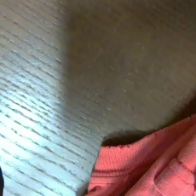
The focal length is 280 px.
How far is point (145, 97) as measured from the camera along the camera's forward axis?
0.520ft

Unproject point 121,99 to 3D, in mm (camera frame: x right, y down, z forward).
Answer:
(14, 1, 158)

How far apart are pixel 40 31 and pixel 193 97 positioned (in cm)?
9.4

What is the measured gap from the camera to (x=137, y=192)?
0.16 m

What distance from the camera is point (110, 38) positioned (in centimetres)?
15.0

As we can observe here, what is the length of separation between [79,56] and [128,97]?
1.41 inches

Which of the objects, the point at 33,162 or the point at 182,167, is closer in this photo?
the point at 182,167

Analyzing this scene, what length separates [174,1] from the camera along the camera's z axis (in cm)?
14.6

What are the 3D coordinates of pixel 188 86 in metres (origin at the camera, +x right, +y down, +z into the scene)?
(0.052, -0.007, 0.157)

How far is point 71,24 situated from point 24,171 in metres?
0.09

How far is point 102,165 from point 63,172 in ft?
0.08

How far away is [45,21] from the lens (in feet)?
0.49

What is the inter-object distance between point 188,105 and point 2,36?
0.367 feet

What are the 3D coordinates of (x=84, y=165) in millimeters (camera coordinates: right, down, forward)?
(-7, 39, 167)

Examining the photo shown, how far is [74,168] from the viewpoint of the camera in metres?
0.17

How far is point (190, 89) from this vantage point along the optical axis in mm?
158

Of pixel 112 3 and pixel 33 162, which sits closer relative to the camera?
pixel 112 3

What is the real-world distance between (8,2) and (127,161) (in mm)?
111

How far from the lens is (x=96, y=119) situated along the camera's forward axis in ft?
0.53

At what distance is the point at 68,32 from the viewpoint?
150 mm
